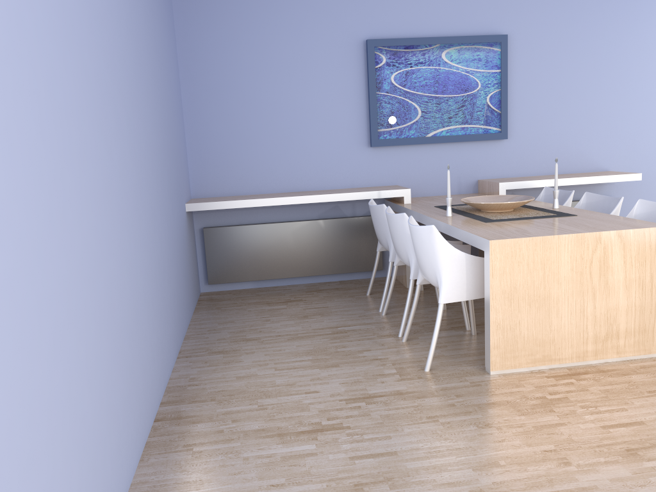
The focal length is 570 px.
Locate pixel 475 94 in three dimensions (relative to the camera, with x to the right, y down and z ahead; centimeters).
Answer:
(130, -134, 502)

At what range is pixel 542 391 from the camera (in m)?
2.77

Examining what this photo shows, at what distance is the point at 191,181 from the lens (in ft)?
16.1

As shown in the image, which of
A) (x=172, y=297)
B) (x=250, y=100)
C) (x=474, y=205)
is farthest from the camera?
(x=250, y=100)

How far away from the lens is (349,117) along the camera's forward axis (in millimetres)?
4980

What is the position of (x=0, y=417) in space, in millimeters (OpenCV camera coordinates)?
(-683, 358, 1186)

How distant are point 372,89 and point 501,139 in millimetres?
1293

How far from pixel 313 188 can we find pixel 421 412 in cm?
280

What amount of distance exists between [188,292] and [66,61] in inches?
104

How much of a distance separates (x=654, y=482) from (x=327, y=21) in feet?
13.4

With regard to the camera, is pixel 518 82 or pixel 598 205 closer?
pixel 598 205

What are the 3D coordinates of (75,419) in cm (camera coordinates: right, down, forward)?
(-72, 50, 163)

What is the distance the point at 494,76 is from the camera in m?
5.02

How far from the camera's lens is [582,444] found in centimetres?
228

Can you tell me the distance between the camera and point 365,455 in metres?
2.28

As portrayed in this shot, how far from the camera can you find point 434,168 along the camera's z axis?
5156 millimetres

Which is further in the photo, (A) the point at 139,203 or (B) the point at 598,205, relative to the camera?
(B) the point at 598,205

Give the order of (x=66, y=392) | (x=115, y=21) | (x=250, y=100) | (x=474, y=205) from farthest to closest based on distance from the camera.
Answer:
(x=250, y=100)
(x=474, y=205)
(x=115, y=21)
(x=66, y=392)

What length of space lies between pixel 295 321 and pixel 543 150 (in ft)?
9.53

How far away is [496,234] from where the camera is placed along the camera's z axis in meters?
3.01

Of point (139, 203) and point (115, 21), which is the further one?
point (139, 203)

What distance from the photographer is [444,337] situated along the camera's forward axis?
3575mm

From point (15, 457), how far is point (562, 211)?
11.2 feet
